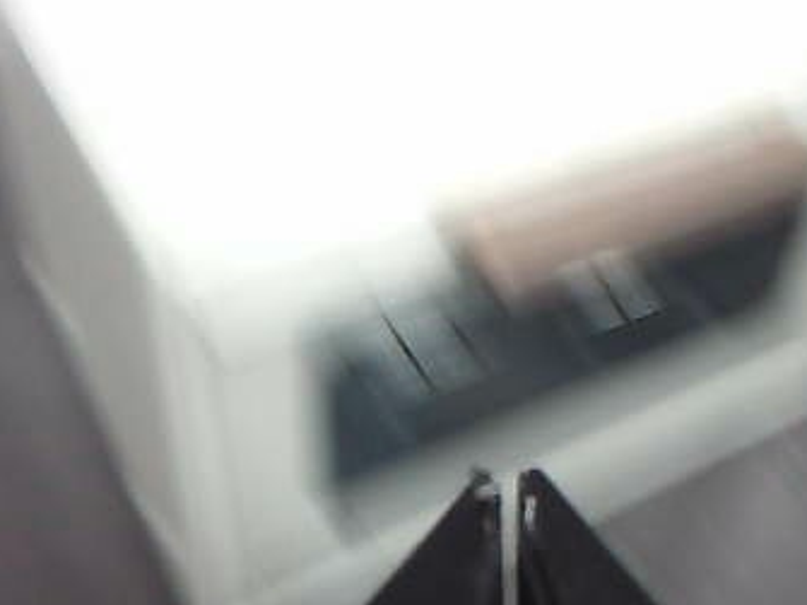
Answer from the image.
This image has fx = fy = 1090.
I need to move sideways to line up with the oven located at (495,194), and the move is 0.2 inches to the left.
Along where the gripper points, the separation between its tips and the oven located at (495,194) is 7.5 inches.
